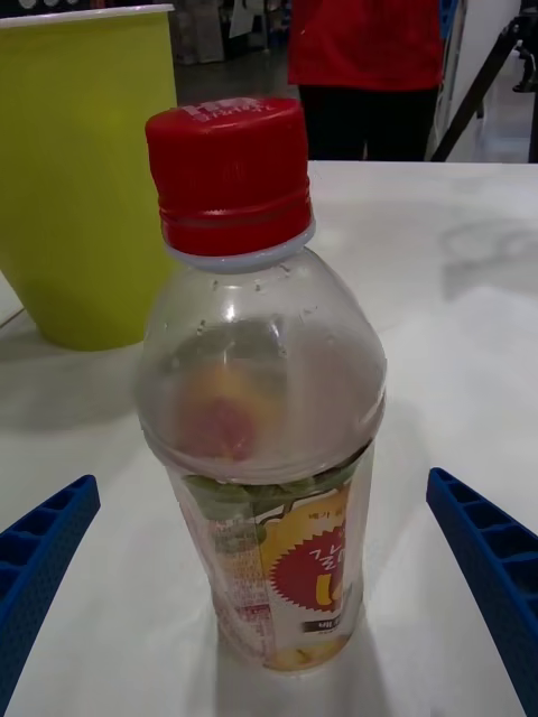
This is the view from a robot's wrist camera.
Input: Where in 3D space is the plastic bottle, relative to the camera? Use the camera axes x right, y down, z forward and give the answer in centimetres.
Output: (0.0, 0.9, 9.5)
